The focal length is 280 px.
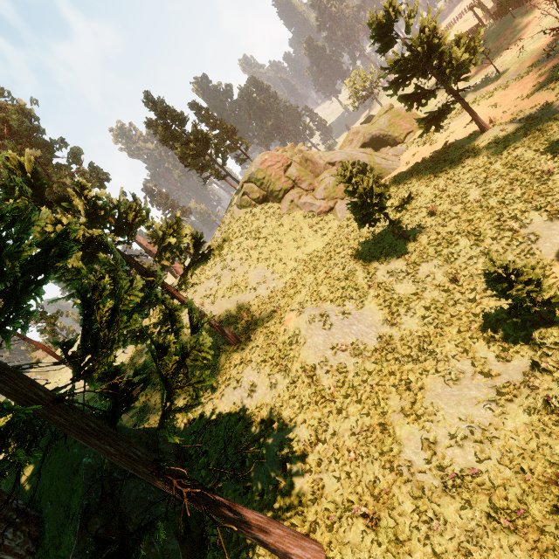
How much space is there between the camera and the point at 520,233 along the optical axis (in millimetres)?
13070

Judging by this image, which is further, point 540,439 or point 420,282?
point 420,282

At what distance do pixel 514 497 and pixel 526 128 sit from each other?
2132 centimetres

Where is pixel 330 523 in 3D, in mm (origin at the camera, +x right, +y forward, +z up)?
(1550, 8477, -7404)

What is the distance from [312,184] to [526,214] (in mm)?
19494

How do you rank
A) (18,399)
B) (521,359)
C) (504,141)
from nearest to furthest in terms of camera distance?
(18,399) → (521,359) → (504,141)

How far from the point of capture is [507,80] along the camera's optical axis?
26.2m

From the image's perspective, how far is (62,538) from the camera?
8797 mm

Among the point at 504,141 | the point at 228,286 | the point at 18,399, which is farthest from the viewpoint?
the point at 228,286

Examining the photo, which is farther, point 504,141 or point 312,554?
point 504,141

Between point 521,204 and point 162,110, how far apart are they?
3792 cm

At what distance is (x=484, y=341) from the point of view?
35.7 feet

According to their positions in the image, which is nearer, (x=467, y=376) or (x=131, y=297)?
(x=131, y=297)

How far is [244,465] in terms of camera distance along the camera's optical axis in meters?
11.6

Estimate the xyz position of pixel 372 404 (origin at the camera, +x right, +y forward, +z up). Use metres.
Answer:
(3.59, 10.77, -4.83)

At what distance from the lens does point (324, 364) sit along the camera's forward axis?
13.4 metres

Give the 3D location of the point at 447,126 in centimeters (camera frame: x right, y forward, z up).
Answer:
(1692, 2812, 1542)

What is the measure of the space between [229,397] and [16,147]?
4203cm

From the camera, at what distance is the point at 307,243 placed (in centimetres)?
2778

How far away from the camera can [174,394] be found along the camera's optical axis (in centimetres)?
673

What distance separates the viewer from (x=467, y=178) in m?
18.2

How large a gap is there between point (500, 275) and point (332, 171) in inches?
914

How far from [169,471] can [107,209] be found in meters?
15.1
